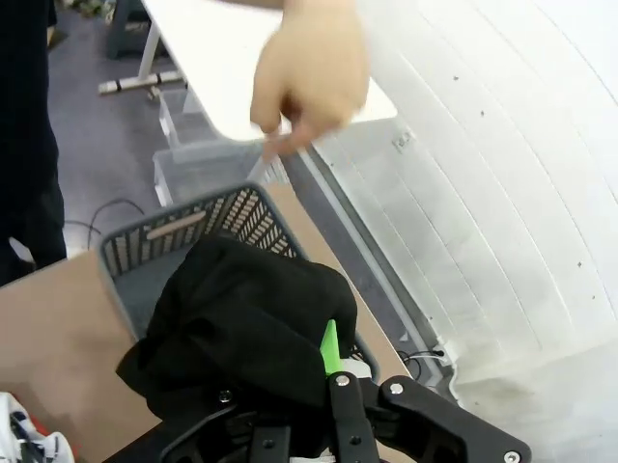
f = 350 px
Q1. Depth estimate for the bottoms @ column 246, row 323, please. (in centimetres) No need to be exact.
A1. Maybe 10 centimetres.

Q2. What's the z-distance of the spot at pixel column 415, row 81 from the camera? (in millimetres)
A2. About 1388 millimetres from the camera.

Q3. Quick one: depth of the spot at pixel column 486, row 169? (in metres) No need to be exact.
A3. Maybe 1.29 metres.

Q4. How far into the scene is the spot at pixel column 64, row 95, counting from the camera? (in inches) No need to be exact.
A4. Maybe 54 inches.

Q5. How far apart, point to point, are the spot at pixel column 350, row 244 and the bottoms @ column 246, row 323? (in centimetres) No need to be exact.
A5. 178 centimetres

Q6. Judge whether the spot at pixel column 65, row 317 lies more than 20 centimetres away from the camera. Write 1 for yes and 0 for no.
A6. 1

